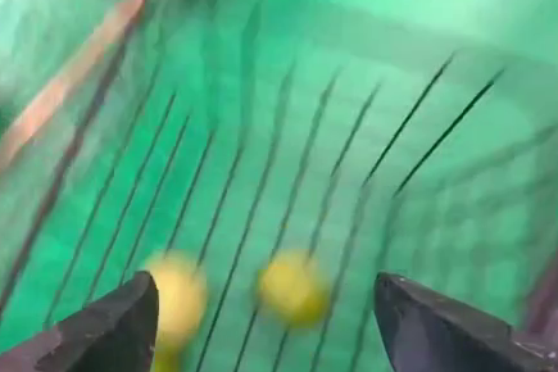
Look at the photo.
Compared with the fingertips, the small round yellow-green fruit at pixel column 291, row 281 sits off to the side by 30 millimeters to the right.
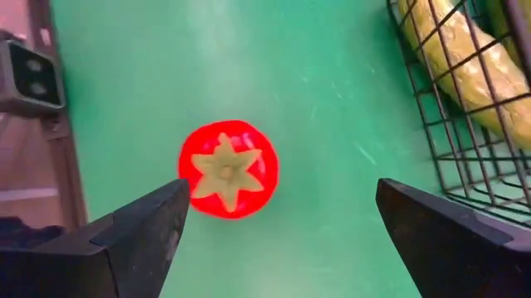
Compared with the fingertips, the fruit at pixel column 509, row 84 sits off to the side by 167 millimeters to the right.
